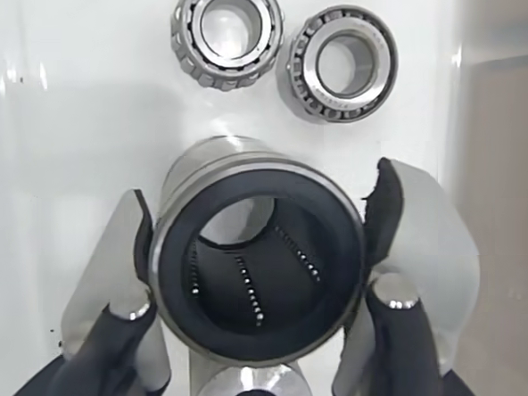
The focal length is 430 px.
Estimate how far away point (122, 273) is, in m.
0.095
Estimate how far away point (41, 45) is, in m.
0.143
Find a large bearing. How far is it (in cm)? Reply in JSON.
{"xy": [225, 20], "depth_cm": 14.0}
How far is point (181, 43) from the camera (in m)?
0.136
